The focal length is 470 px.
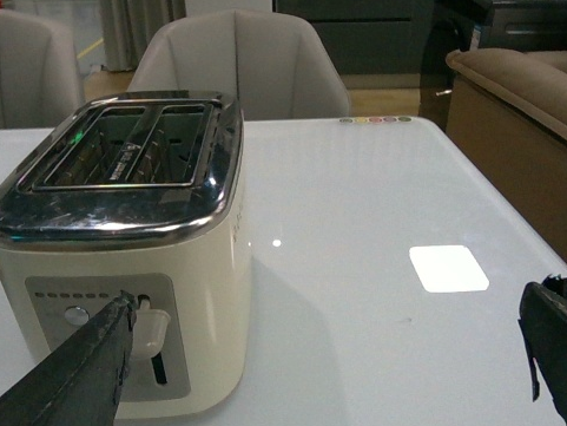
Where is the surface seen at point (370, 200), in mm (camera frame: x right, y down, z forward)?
(119, -18, 647)

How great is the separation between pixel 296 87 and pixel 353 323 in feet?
2.278

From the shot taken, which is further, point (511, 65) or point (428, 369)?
point (511, 65)

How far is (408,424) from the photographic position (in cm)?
37.0

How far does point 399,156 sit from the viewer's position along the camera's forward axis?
2.488 feet

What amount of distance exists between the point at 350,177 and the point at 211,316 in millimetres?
441

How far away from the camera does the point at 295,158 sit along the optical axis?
750mm

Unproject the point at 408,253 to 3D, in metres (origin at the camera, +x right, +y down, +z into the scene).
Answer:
(0.144, 0.046, 0.549)

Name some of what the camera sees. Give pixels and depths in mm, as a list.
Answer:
- toaster (129,247): 252 mm
- brown sofa (552,105): 1249 mm

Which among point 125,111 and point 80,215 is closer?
point 80,215

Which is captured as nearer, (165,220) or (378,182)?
(165,220)

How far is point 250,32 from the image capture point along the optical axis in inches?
40.65

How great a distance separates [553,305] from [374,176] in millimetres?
621

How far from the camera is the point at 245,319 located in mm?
397

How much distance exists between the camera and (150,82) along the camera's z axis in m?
0.952

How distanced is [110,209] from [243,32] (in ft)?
2.850

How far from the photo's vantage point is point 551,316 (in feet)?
0.300

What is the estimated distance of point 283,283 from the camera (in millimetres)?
503
